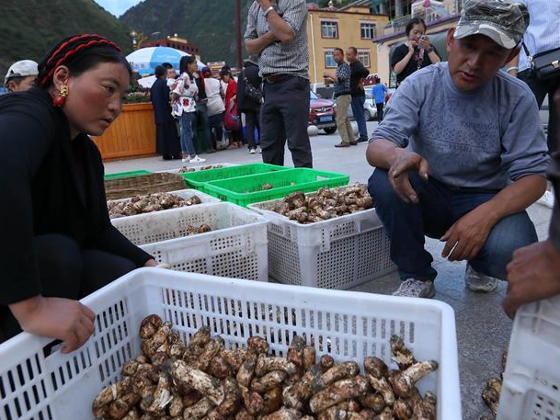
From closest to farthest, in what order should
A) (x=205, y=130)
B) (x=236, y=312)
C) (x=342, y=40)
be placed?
(x=236, y=312) → (x=205, y=130) → (x=342, y=40)

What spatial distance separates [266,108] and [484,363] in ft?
8.97

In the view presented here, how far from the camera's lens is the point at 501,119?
2.13 meters

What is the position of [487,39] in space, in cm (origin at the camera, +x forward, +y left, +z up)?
(186, -90, 74)

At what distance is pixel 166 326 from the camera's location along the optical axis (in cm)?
162

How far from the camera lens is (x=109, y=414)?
1429mm

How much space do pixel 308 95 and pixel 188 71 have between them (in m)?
5.53

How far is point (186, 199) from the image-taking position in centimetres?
327

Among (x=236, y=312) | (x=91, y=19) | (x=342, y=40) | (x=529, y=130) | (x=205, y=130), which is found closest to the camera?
(x=236, y=312)

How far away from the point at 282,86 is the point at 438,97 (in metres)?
1.73

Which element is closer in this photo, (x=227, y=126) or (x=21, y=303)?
(x=21, y=303)

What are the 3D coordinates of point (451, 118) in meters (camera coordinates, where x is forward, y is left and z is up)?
(2.19, -0.87, 0.47)

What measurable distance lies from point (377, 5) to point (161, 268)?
2139 inches

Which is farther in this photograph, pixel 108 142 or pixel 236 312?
pixel 108 142

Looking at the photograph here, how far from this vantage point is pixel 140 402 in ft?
4.74

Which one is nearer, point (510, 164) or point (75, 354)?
point (75, 354)

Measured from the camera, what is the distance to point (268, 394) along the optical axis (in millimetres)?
1374

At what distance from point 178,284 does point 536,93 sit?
3.59m

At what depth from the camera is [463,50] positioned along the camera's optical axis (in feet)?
6.53

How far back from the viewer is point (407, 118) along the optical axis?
7.42ft

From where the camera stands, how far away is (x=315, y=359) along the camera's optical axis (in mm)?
1475

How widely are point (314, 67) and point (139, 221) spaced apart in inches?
1663

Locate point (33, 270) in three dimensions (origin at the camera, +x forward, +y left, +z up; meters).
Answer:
(1.26, 0.69, -0.17)
